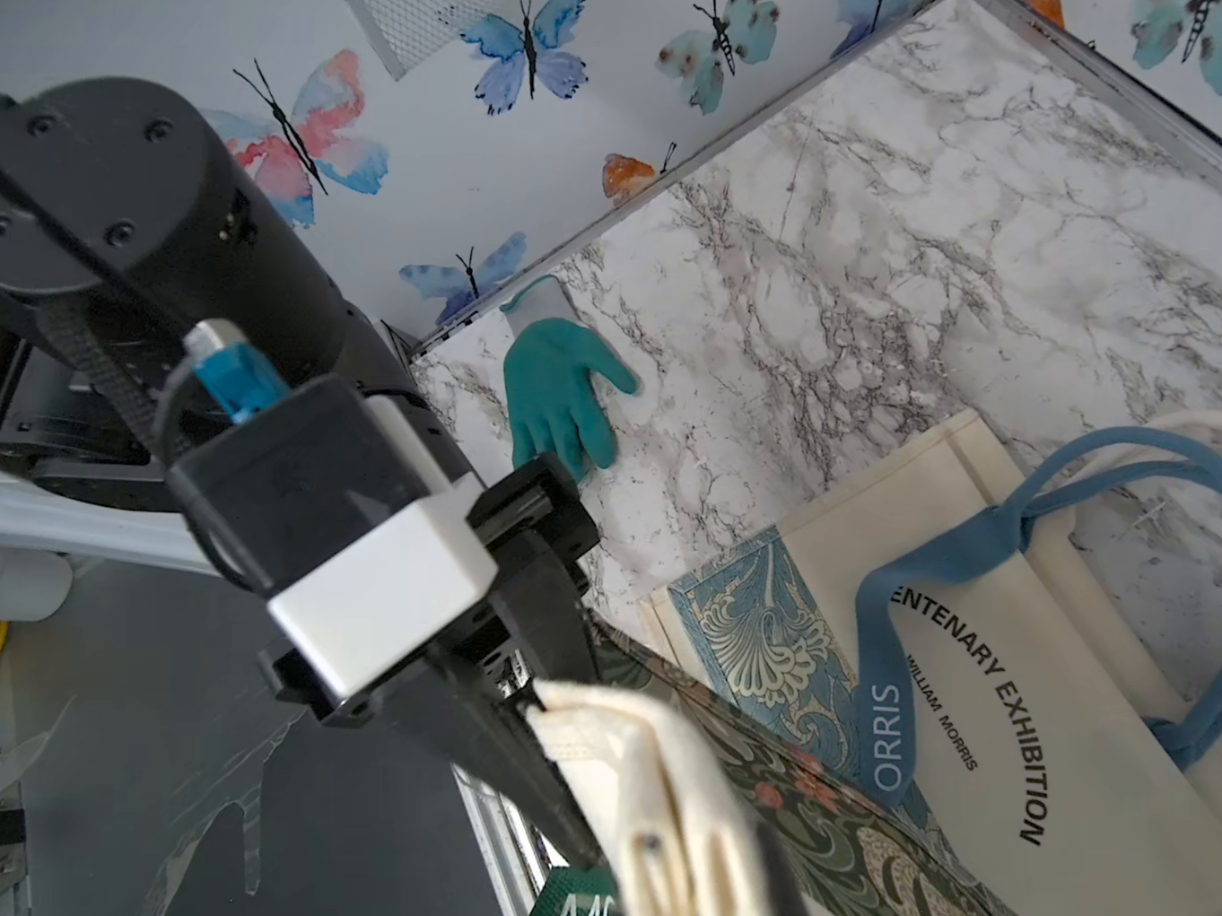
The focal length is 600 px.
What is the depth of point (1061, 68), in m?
0.587
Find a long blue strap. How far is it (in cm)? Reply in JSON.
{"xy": [995, 535], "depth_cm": 44.3}
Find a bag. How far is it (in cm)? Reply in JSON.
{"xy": [1145, 859], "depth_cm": 37.6}
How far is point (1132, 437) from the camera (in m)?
0.417
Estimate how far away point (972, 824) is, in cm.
40.9
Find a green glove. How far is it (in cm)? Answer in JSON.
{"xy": [558, 352], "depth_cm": 58.9}
